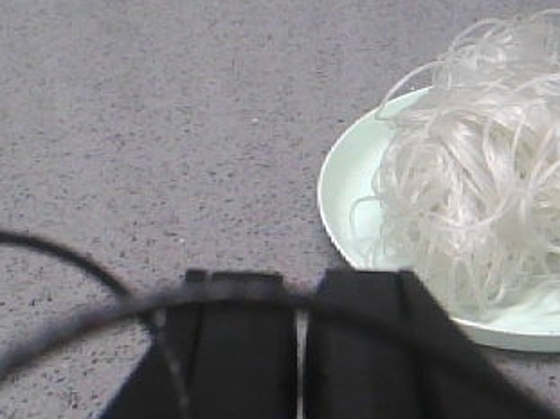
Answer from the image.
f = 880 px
From this vantage point, how far off is the spot at pixel (125, 204)? [mm] Reply in plain English.
=> The camera is 449 mm from the spot at pixel (125, 204).
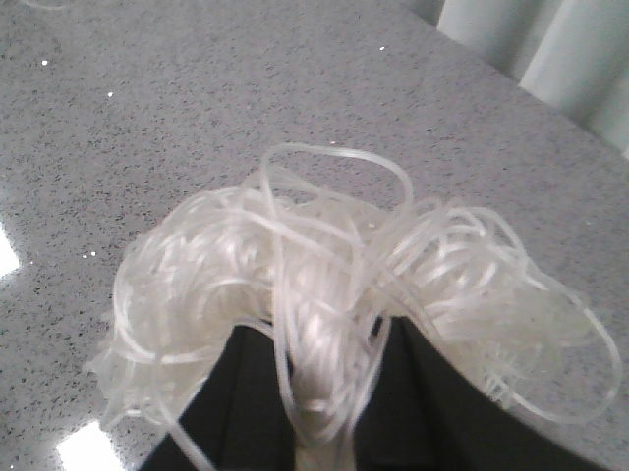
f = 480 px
From this vantage point, how far off is the spot at pixel (310, 237)? [mm] Reply in plain English.
=> The camera is 120 mm from the spot at pixel (310, 237).
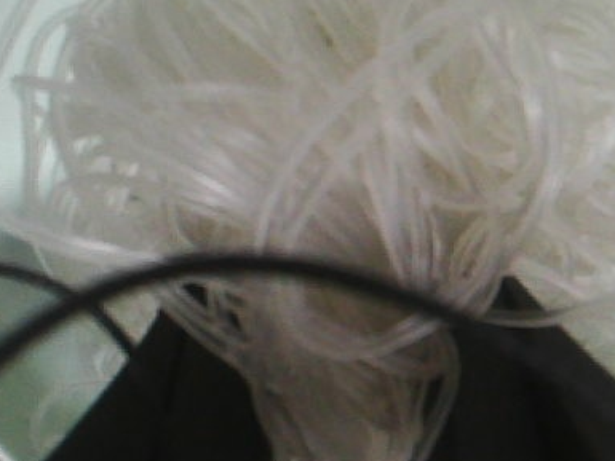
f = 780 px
From this vantage point, how far off is the spot at pixel (337, 294)? [mm] Reply in plain English.
=> The camera is 104 mm from the spot at pixel (337, 294).
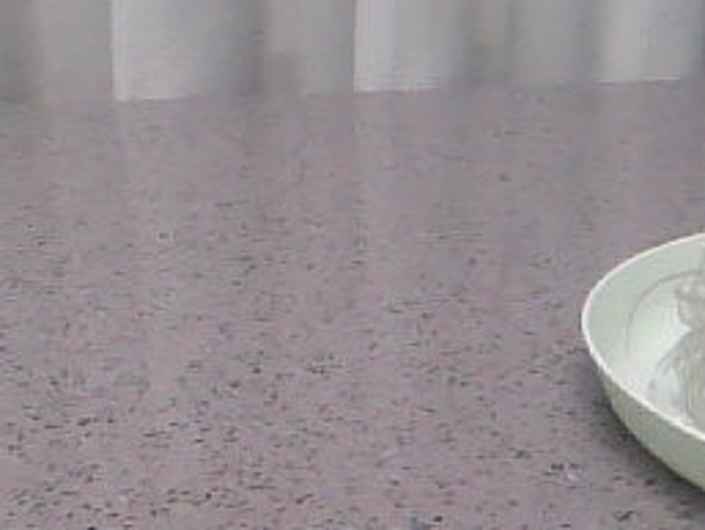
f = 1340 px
From this vantage point, how far off is the spot at pixel (283, 75)? [mm] Reply in plain English.
=> The camera is 733 mm from the spot at pixel (283, 75).
